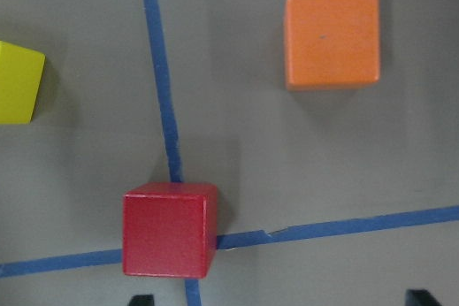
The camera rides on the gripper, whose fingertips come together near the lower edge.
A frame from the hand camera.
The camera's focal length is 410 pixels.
### fingertips to the red block at (169, 217) under 4.4 centimetres?
(A) Yes (B) No
(B)

